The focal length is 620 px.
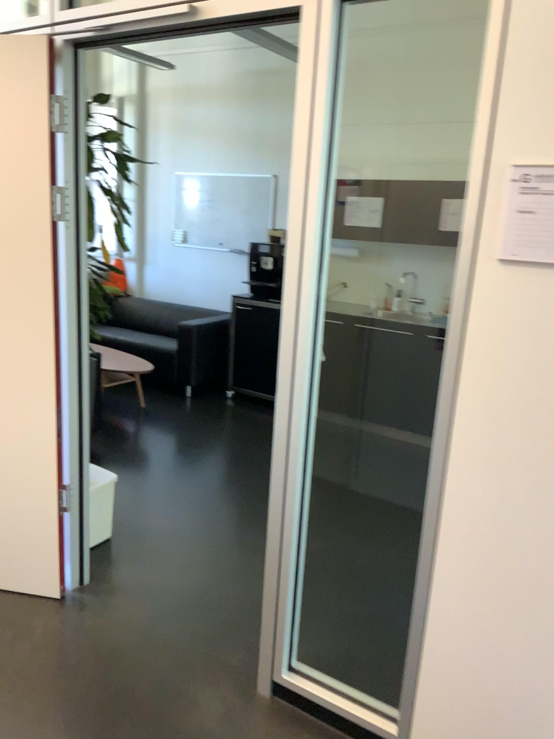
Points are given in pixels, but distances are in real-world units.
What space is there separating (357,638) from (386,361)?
2475 mm

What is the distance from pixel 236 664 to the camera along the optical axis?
2.18m

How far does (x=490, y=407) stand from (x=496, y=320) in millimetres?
215

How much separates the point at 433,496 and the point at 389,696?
35.2 inches

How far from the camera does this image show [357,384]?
4.64 meters

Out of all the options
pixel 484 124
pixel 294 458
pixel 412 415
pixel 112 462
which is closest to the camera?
pixel 484 124

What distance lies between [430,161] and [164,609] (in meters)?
3.76

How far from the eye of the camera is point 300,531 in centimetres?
200

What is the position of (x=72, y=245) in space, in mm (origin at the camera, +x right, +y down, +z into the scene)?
(-742, -422, 2248)

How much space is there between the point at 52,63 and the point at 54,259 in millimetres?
658

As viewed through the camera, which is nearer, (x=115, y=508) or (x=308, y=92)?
(x=308, y=92)

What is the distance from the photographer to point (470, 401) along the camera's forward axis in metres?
1.54

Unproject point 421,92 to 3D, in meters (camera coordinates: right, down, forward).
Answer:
(1.07, -1.99, 4.56)

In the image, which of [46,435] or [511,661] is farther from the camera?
[46,435]

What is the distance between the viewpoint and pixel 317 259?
1731 mm

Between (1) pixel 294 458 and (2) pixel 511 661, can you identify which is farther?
(1) pixel 294 458

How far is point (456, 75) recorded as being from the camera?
4.41 m

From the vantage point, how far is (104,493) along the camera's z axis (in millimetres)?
2869

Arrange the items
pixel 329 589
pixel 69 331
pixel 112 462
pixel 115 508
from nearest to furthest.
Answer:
pixel 69 331 → pixel 329 589 → pixel 115 508 → pixel 112 462

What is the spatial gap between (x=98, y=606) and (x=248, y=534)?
0.84 meters

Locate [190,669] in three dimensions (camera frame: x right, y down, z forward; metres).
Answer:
(-0.30, 1.07, 2.14)

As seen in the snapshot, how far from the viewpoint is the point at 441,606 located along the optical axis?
1.68 metres

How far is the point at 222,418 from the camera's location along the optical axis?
189 inches
